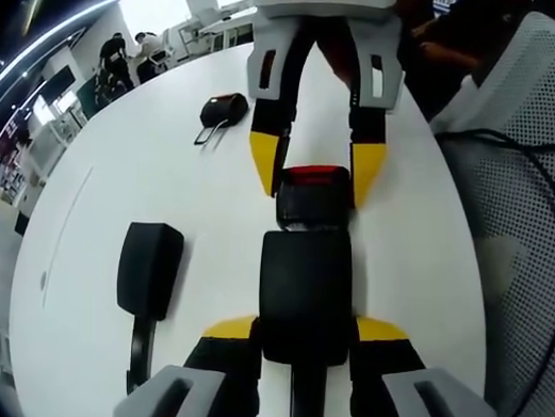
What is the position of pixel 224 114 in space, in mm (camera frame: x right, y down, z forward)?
(-64, -108, 242)

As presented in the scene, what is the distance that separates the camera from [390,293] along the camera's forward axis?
0.394 feet

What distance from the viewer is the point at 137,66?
2537 millimetres

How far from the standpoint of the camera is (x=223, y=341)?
8.0 centimetres

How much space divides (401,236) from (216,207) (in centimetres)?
14.8

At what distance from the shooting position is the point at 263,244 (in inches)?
4.68

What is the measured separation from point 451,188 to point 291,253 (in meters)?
0.144

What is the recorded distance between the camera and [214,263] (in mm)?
161

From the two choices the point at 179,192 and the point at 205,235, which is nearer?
the point at 205,235

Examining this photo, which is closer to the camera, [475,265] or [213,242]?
[475,265]

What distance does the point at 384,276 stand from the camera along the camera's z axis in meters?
0.127

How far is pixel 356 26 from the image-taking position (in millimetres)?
95

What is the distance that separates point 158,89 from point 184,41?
12.904 ft

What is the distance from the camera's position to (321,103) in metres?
0.239

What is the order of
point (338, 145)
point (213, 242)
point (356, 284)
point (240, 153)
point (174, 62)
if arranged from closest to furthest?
1. point (356, 284)
2. point (213, 242)
3. point (338, 145)
4. point (240, 153)
5. point (174, 62)

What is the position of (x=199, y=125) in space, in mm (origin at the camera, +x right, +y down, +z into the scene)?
(-106, -110, 276)

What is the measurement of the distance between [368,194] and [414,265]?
6.4cm

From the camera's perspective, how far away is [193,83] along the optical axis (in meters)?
0.391

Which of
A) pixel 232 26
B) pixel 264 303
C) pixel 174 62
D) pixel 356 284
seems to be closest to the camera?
pixel 264 303

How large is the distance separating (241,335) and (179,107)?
0.371 m

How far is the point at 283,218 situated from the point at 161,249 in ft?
0.311

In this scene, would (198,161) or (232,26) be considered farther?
(232,26)

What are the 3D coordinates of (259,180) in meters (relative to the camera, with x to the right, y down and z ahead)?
(-0.016, -0.024, 0.193)
